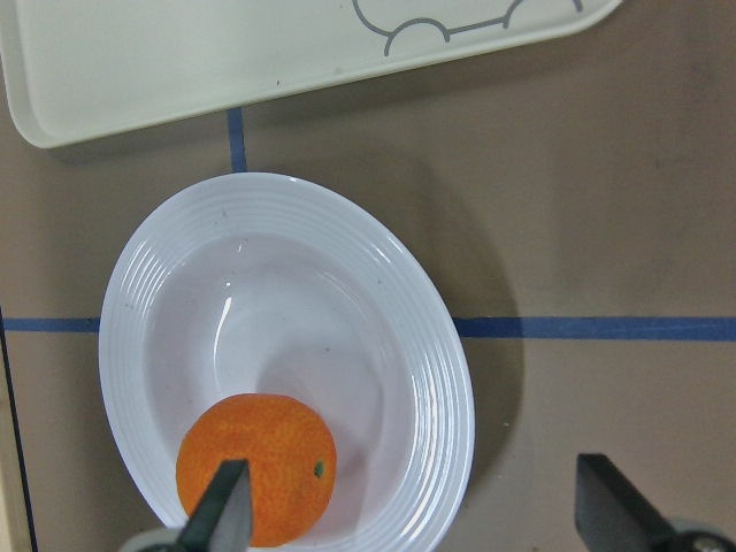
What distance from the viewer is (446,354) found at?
0.229m

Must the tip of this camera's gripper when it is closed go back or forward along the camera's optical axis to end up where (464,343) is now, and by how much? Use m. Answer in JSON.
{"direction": "forward", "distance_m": 0.097}

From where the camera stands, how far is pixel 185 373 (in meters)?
0.312

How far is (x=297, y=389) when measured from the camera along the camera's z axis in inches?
11.59

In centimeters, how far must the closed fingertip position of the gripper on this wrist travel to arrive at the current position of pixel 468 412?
7.6

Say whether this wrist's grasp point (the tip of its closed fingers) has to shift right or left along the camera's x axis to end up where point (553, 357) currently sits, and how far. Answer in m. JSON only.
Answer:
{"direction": "right", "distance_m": 0.070}

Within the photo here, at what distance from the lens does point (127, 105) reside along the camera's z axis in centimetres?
32.1

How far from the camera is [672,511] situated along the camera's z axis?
0.228 meters

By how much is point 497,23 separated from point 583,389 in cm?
16.6

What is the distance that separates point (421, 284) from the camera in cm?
22.7

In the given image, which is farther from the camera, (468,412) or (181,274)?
(181,274)

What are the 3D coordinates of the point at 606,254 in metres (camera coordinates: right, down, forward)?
(0.099, -0.008, 0.227)

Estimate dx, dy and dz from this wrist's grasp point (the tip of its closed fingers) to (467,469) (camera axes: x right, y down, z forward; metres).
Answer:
(0.030, 0.027, 0.075)

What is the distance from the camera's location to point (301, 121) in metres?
0.277

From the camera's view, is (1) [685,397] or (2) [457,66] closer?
(1) [685,397]

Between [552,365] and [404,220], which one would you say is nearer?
[552,365]

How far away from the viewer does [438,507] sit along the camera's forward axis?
24.4 centimetres

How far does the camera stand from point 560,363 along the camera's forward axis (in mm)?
240

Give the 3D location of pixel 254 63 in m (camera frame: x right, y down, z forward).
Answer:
(-0.064, -0.111, 0.282)

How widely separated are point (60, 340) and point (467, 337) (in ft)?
0.968

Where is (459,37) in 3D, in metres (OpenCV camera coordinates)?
(0.038, -0.106, 0.239)

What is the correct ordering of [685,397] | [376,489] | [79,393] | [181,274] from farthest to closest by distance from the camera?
[79,393] → [181,274] → [376,489] → [685,397]

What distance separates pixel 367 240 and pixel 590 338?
0.107 meters

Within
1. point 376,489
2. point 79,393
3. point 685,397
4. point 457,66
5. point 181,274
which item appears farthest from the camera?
point 79,393

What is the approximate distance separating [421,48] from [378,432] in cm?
18.9

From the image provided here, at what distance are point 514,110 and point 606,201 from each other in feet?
0.183

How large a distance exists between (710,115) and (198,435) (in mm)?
260
